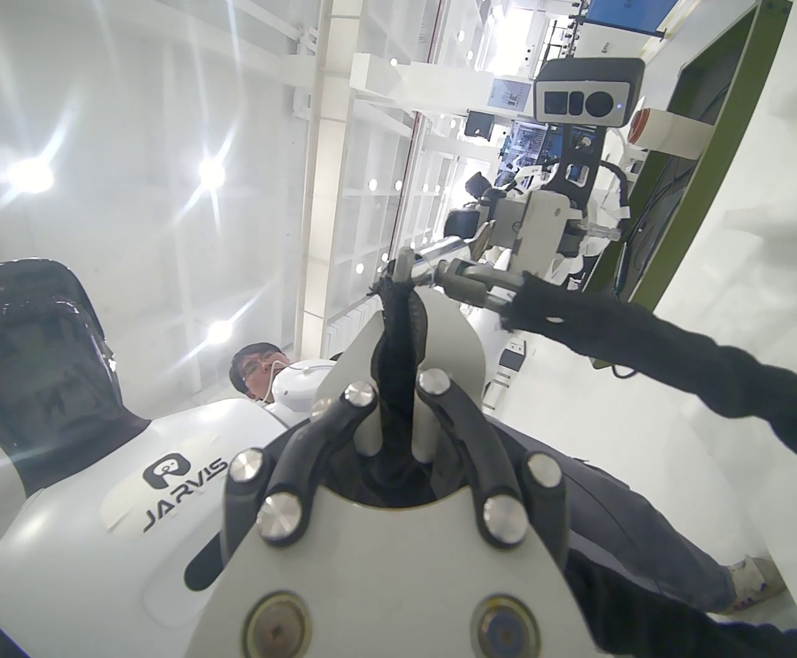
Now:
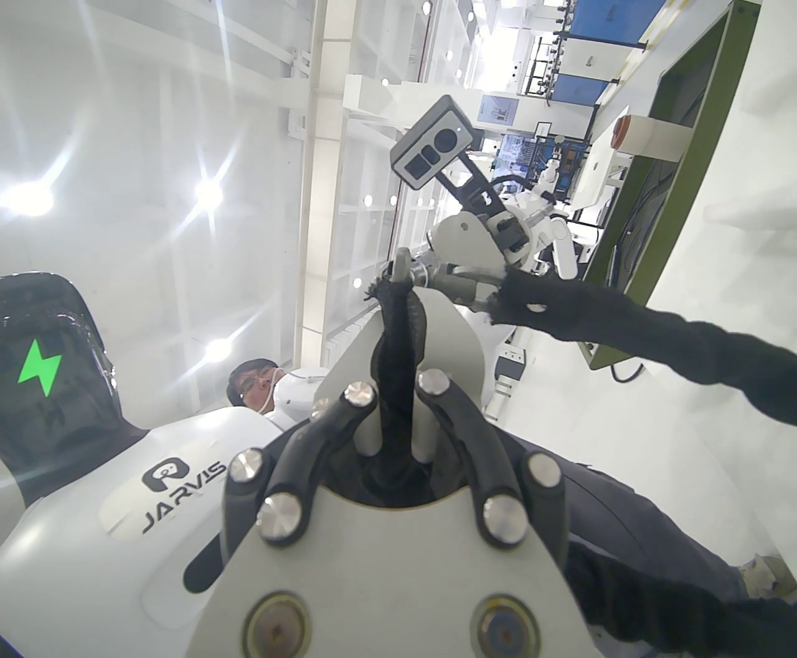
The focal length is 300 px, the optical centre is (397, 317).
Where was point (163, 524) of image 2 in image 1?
[164, 523]
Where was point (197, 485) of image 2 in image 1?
[198, 482]
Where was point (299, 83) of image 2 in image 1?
[305, 60]
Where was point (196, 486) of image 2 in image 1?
[197, 484]
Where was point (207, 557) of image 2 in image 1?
[207, 555]
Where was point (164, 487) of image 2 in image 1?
[165, 484]
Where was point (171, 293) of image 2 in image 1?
[173, 274]
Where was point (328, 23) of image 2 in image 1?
[336, 0]
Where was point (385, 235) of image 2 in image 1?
[388, 221]
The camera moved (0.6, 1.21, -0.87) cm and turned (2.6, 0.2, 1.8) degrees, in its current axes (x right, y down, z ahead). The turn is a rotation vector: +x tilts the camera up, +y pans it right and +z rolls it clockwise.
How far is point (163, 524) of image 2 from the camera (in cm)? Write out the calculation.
In image 1: (164, 523)
Lens distortion: too large to triangulate
Depth by eye ≈ 20.7 cm
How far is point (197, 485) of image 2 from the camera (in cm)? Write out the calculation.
In image 1: (198, 482)
Lens distortion: too large to triangulate
Depth by eye ≈ 23.8 cm
